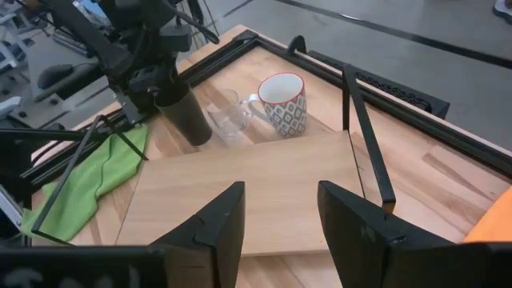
**Question:** If my eyes are on the black cup and I'm where the camera is, should I glance left or right to spot the handle?
**Answer:** right

**Question:** If the robot shifts sideways to the camera's right, does it go toward or away from the black cup?
**Answer:** away from

